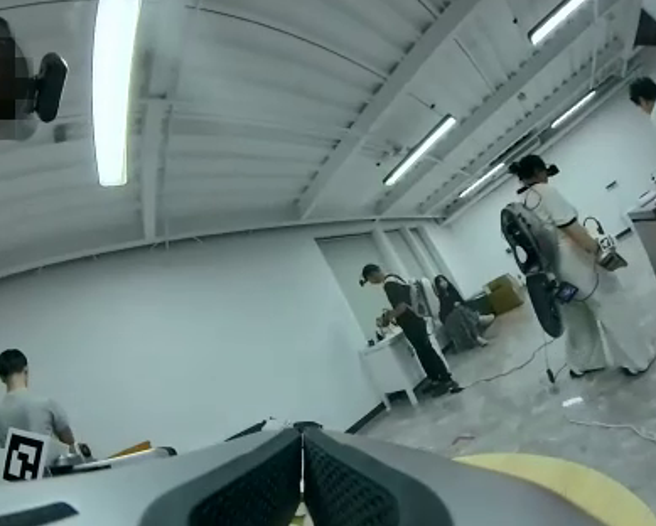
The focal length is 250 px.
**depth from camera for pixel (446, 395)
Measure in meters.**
About 2.36 meters from the camera.

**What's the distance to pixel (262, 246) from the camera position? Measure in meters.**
Roughly 3.10 meters from the viewpoint.

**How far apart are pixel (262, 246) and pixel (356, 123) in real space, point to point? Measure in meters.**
It comes to 1.76 meters.

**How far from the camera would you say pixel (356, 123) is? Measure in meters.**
Around 2.54 meters.

